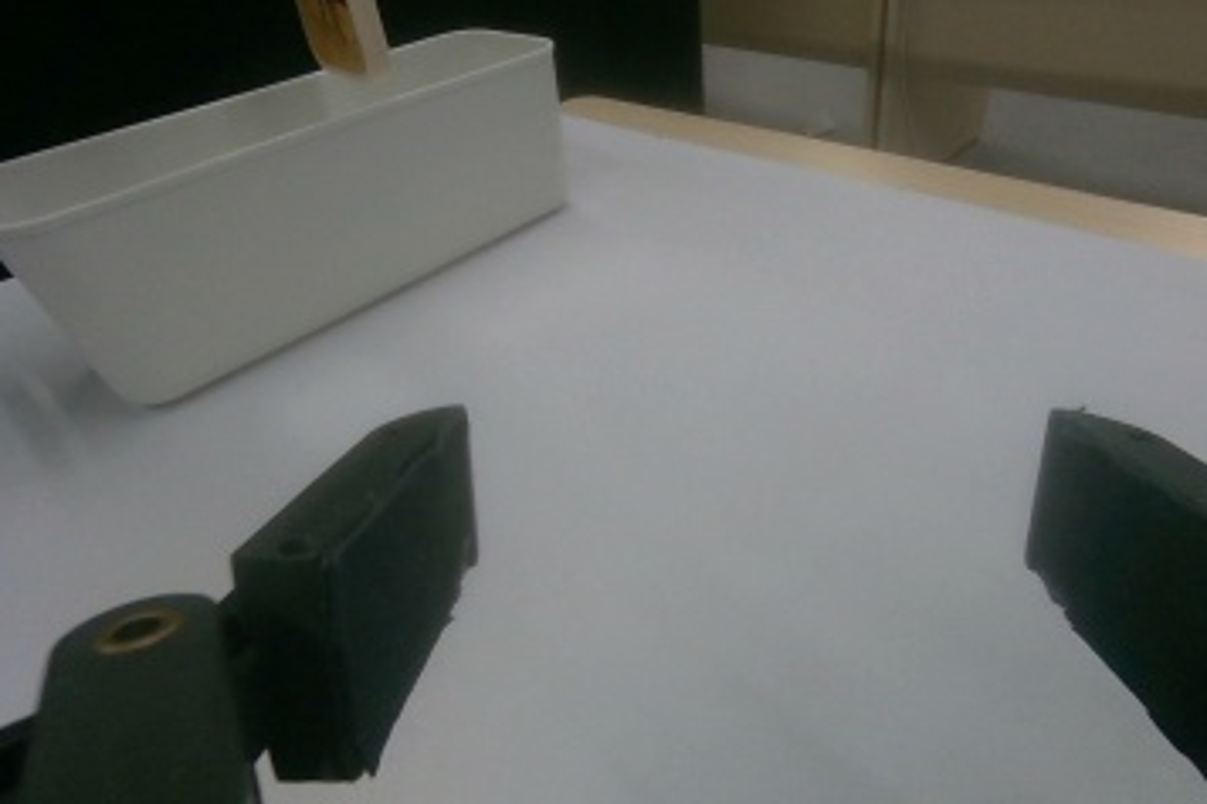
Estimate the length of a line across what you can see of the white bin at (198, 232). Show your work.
True size ≈ 25.4 cm
Opposite edges: (36, 296), (557, 144)
Apparent size = √((557 − 36)² + (296 − 144)²) = 543 px
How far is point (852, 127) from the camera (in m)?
2.423
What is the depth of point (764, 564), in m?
0.237
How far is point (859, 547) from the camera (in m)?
0.240
